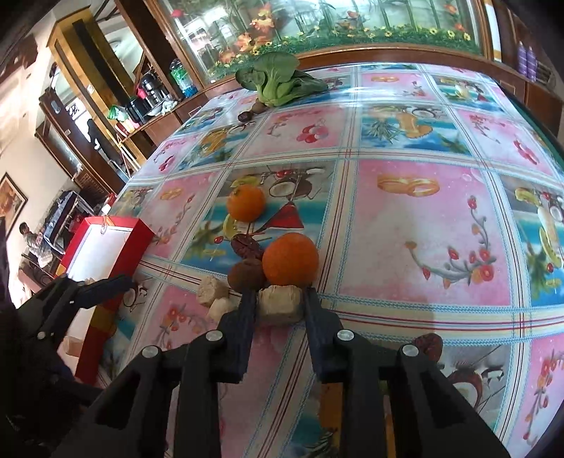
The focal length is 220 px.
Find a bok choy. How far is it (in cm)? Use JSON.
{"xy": [278, 81], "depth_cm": 28.6}
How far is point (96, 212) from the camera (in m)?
2.79
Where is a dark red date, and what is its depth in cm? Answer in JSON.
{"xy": [246, 246], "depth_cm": 14.7}
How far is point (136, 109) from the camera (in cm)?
114.7
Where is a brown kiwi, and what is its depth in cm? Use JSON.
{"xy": [246, 275], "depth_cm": 12.8}
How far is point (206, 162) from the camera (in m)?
0.28
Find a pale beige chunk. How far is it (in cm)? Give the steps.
Position in the image: (281, 305)
Opposite edges: (280, 285), (280, 324)
Size in the image = 324 − 285 = 39 px
Real size ≈ 2.1 cm
Depth = focal length × real size / size in the image = 220 × 2.1 / 39 = 11.8 cm
